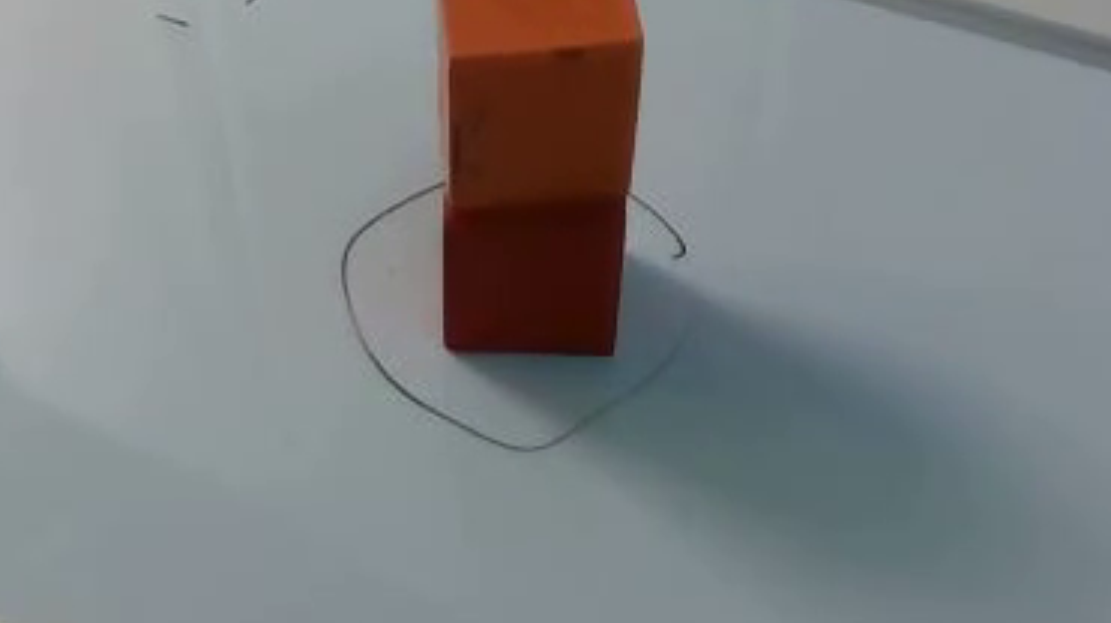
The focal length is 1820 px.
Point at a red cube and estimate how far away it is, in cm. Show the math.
Position in the image: (534, 271)
Edge pixels: (444, 277), (621, 277)
Apparent size = 621 - 444 = 177 px
Actual size ≈ 4.9 cm
Depth = focal length × actual size / apparent size = 1820 × 4.9 / 177 = 50.4 cm
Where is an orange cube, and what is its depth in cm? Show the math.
Position in the image: (540, 34)
Edge pixels: (440, 77), (640, 64)
Apparent size = √((640 - 440)² + (77 - 64)²) = 200 px
Actual size ≈ 5.0 cm
Depth = focal length × actual size / apparent size = 1820 × 5.0 / 200 = 45.5 cm
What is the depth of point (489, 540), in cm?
48.7
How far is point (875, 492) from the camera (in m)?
0.490
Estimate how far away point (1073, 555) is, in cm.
47.3
